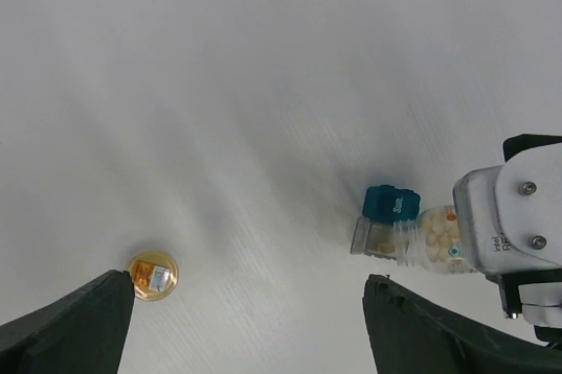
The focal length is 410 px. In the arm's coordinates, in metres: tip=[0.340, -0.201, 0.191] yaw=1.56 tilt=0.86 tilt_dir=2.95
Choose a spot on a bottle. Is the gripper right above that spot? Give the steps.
Bottle: at (426, 241)
Going straight down, the gripper lands at: (203, 247)
Offset right in the image ≈ 0.164 m
Offset up in the image ≈ 0.004 m
Image right, in the arm's axes = (cos(yaw), sin(yaw)) = (cos(1.56), sin(1.56)) = (0.011, 1.000)
Image up, in the arm's axes = (-sin(yaw), cos(yaw)) = (-1.000, 0.011)
Move = offset right × image right + offset up × image up = 0.164 × (0.011, 1.000) + 0.004 × (-1.000, 0.011) = (-0.002, 0.164) m
Target = tip + move = (0.340, -0.201) + (-0.002, 0.164) = (0.338, -0.037) m
Length of the move = √((-0.002)² + 0.164²) = 0.164 m
Lined up (within 0.02 m)? 0.164 ≥ 0.02, so no
